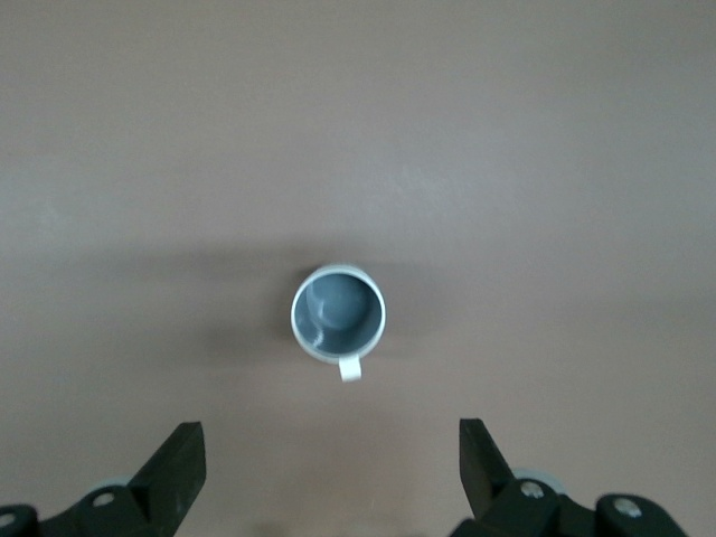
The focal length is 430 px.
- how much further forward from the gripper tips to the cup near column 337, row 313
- 0.303 m ahead.
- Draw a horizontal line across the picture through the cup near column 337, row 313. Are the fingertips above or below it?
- In the picture, the fingertips are below the cup near column 337, row 313.
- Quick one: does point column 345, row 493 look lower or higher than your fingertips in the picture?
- In the picture, point column 345, row 493 appears lower than the fingertips.
